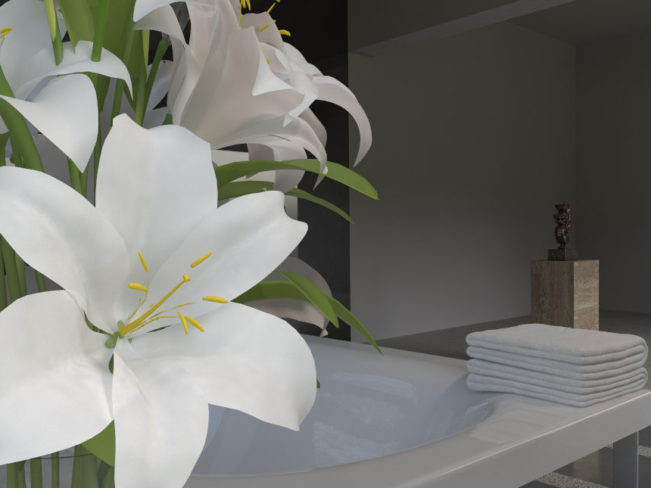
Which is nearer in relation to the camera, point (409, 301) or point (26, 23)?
point (26, 23)

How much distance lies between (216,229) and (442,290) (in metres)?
5.90

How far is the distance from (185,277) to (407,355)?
1.82 m

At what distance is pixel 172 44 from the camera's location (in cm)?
56

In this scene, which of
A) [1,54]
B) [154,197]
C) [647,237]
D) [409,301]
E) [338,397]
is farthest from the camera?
[647,237]

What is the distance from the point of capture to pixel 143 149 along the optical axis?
0.37 meters

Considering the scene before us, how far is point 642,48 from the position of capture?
7.25 metres

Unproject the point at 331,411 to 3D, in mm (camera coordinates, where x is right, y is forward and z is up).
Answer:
(20, 2095, -524)

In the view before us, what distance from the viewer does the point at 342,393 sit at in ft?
6.85

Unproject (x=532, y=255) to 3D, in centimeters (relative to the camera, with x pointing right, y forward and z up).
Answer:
(220, 719, -12)

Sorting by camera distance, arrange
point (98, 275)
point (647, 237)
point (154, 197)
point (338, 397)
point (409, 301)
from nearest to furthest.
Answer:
point (98, 275) < point (154, 197) < point (338, 397) < point (409, 301) < point (647, 237)

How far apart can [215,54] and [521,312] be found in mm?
7029

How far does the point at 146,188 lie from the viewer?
374mm

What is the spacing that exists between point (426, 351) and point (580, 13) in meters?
3.87

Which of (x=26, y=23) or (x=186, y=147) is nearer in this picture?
(x=186, y=147)

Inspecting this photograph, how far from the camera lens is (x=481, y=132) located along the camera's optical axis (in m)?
6.55

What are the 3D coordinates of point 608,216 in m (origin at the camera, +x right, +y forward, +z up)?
(3.14, 7.54, 0.31)

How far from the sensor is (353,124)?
17.6 ft

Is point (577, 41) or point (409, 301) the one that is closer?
point (409, 301)

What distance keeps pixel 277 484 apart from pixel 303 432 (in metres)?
1.16

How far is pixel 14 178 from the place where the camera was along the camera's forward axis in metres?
0.32

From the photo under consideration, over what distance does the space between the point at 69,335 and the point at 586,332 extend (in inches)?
61.8

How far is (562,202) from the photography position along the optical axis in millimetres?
7609
